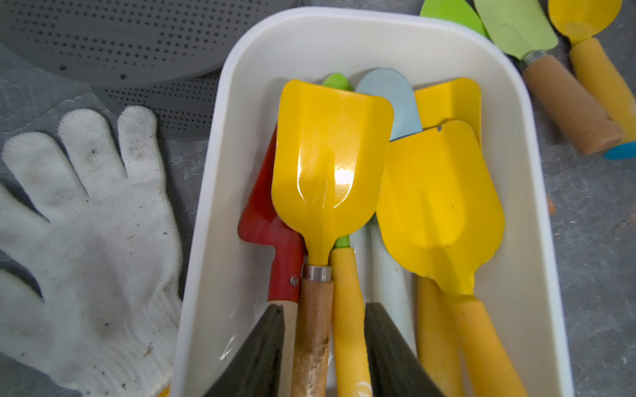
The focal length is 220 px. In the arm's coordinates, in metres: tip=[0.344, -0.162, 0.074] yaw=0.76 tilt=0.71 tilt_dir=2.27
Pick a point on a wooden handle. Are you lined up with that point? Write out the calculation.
Wooden handle: pixel (314, 324)
Spot straight below the gripper: (318, 300)
Gap right in the image ~ -0.001 m
Gap up in the image ~ -0.011 m
Image right, in the arm's axes = (cos(yaw), sin(yaw)) = (cos(0.76), sin(0.76)) = (0.725, 0.689)
Image up, in the arm's axes = (-sin(yaw), cos(yaw)) = (-0.689, 0.725)
Move = gap right * image right + gap up * image up = -0.001 * (0.725, 0.689) + (-0.011) * (-0.689, 0.725) = (0.007, -0.009) m
Target = tip + move = (0.344, -0.162) + (0.007, -0.009) = (0.351, -0.171) m
Distance to move = sqrt(0.007**2 + (-0.009)**2) = 0.011 m
Lined up (within 0.02 m)? 0.011 < 0.02, so yes
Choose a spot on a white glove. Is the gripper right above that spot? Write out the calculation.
White glove: pixel (86, 223)
Spot straight below the gripper: (318, 300)
Gap right in the image ~ -0.155 m
Gap up in the image ~ 0.043 m
Image right, in the arm's axes = (cos(yaw), sin(yaw)) = (cos(0.76), sin(0.76)) = (0.725, 0.689)
Image up, in the arm's axes = (-sin(yaw), cos(yaw)) = (-0.689, 0.725)
Move = gap right * image right + gap up * image up = -0.155 * (0.725, 0.689) + 0.043 * (-0.689, 0.725) = (-0.142, -0.076) m
Target = tip + move = (0.344, -0.162) + (-0.142, -0.076) = (0.202, -0.238) m
Distance to move = sqrt((-0.142)**2 + (-0.076)**2) = 0.161 m
Lined up (within 0.02 m)? 0.161 >= 0.02, so no
